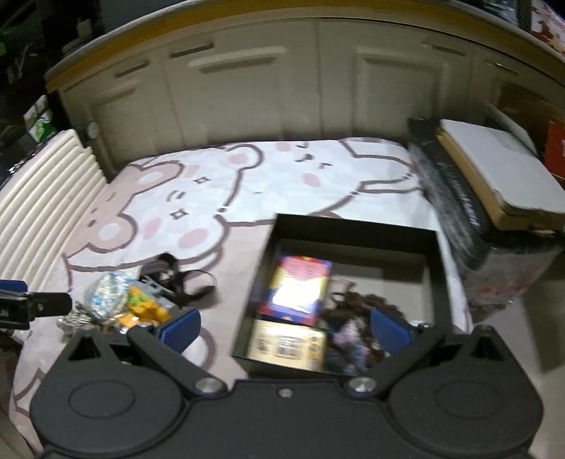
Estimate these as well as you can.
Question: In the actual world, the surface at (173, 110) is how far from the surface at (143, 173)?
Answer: Approx. 17.2 centimetres

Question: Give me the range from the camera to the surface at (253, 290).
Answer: Approx. 25.3 centimetres

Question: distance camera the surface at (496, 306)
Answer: Approx. 41.9 centimetres

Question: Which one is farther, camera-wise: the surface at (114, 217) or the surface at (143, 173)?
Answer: The surface at (143, 173)

